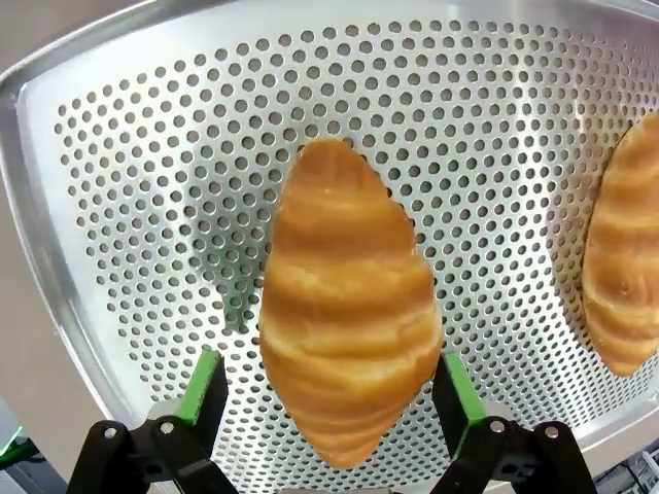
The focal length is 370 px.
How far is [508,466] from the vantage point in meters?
0.080

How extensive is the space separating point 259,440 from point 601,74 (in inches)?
10.10

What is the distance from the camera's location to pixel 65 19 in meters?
0.104

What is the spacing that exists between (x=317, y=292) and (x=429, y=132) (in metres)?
0.076

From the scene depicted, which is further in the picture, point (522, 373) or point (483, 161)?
point (522, 373)

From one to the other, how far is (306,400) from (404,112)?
110 mm

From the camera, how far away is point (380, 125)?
0.133 m

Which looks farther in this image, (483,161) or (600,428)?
(600,428)

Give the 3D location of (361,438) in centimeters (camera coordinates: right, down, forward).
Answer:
(1.3, 7.3, 13.6)

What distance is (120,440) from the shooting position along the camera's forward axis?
0.259 ft

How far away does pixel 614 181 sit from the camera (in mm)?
134

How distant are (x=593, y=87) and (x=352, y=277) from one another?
0.142 m

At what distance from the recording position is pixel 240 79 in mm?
122

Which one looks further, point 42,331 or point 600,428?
point 600,428

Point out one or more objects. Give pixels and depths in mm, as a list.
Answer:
- golden croissant (344,310): 113 mm
- perforated metal tray (154,155): 129 mm

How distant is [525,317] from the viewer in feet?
0.556

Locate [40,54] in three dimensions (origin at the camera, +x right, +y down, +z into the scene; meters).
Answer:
(-0.114, -0.079, 0.098)

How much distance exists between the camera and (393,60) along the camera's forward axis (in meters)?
0.123
